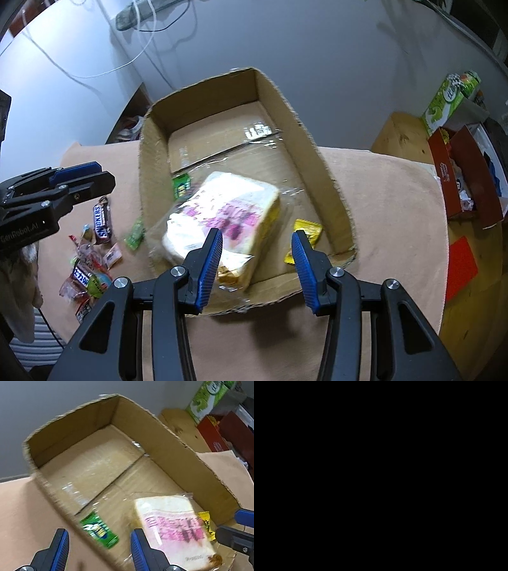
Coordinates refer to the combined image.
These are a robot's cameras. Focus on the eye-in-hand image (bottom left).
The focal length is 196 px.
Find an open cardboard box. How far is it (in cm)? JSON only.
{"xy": [167, 438], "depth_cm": 25.3}
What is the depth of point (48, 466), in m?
0.25
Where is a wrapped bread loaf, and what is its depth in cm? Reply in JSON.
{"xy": [170, 527], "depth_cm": 18.4}
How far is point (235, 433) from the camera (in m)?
0.62
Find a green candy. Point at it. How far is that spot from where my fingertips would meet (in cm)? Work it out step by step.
Where the fingertips would meet: pixel (100, 534), depth: about 13.1 cm
Green candy: pixel (100, 530), depth: about 22.1 cm
Forward = object depth - fingertip depth = 22.1 - 13.1 = 9.0 cm
Right of the fingertips: about 0.1 cm
Down from the fingertips: about 1.9 cm
Straight-line distance = sqrt(forward^2 + right^2 + down^2) = sqrt(9.0^2 + 0.1^2 + 1.9^2) = 9.2 cm
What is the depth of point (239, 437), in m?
0.62
